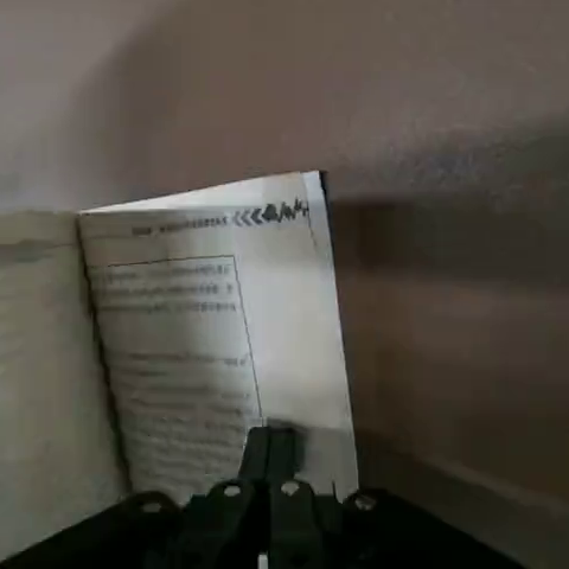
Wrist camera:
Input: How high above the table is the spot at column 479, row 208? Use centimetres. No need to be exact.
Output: 0
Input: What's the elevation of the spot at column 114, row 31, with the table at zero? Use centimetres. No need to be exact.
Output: 0
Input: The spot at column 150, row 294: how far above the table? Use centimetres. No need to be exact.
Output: 2
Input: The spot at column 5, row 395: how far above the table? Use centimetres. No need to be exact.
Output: 7
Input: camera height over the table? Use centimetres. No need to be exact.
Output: 9
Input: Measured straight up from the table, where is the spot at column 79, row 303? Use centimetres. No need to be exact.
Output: 3
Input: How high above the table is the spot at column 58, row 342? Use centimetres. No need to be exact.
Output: 5
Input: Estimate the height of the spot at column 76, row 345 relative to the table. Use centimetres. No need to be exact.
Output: 4
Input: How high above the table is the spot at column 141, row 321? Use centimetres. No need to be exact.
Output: 2
